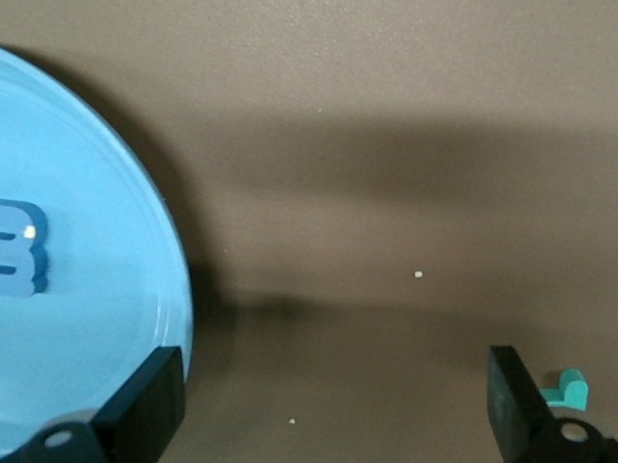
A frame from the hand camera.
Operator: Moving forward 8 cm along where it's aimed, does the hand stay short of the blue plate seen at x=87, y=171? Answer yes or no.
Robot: no
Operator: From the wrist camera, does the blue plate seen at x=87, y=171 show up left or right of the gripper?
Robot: Left, that's it.
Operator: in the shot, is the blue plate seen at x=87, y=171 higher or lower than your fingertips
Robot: In the shot, the blue plate seen at x=87, y=171 appears higher than the fingertips.
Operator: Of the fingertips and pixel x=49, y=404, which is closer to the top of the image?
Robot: The fingertips are closer to the top edge than pixel x=49, y=404.
